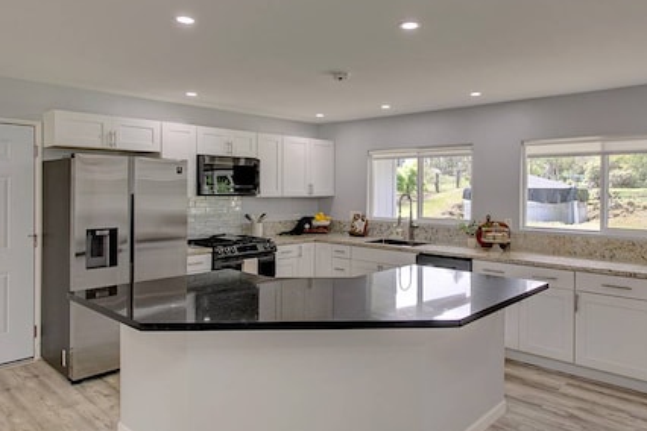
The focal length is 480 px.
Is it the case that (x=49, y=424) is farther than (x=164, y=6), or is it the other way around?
(x=49, y=424)

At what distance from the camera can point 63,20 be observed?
103 inches

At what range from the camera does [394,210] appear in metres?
5.84

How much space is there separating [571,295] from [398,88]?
2237 mm

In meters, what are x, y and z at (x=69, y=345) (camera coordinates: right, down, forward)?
(-1.92, 0.98, 3.90)

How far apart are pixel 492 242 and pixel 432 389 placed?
2373 mm

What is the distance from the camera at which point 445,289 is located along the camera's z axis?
268cm

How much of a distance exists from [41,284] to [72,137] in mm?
1288

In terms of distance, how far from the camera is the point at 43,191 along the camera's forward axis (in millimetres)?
4253

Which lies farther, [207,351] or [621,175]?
[621,175]

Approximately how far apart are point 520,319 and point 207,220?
3388 mm

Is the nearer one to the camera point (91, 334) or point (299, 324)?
point (299, 324)

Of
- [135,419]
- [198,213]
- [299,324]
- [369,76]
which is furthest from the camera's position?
[198,213]

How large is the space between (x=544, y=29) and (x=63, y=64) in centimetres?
328

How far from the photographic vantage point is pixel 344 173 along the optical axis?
6284mm

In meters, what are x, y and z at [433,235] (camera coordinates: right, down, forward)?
(1.26, 0.23, 5.31)

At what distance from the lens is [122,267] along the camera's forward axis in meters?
4.06

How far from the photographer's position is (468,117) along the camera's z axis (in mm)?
4944

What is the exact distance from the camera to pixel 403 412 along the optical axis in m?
2.39

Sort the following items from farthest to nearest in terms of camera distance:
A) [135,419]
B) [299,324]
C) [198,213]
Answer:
[198,213]
[135,419]
[299,324]

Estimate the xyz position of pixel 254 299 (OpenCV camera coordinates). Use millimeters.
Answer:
(-342, 423, 2494)

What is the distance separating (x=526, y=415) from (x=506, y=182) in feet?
7.56

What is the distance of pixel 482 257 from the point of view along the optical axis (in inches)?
165
